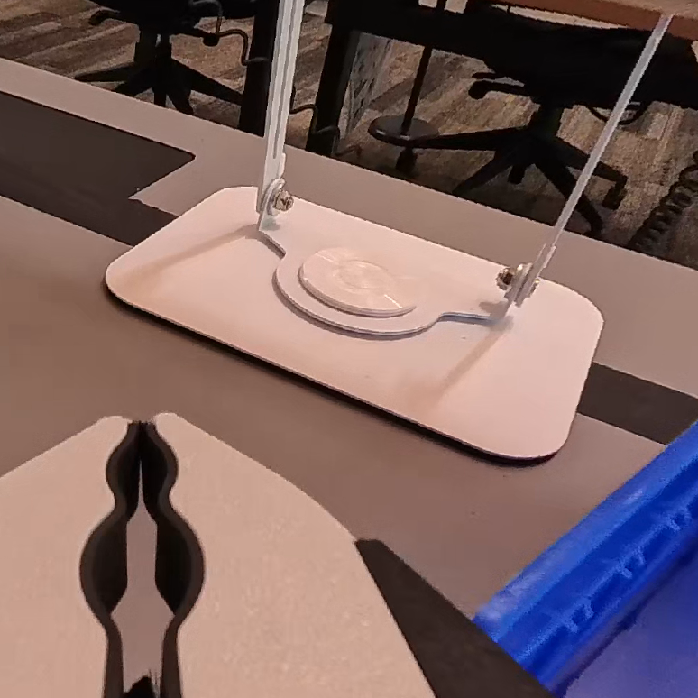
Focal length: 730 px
does the point at (322,235) sit further than 1 metre away from the lens
Answer:
No
Depth to the point at (143,325), please.
Answer:
About 0.339 metres
Depth estimate for the point at (132,636), please.
Answer:
About 0.202 metres
Which one's further back, the point at (79,331) or the point at (666,536)?
Answer:
The point at (79,331)
Distance of the point at (215,647) from the lens?
Answer:
About 0.074 metres
how far is the point at (215,647) from the point at (361,559) in real life
Answer:
About 0.025 metres
Estimate the distance that separates the point at (666,536) and the point at (143,325).
Answer:
About 0.234 metres
How far is the point at (79,331) away from the point at (132,636)?
Answer:
About 0.165 metres
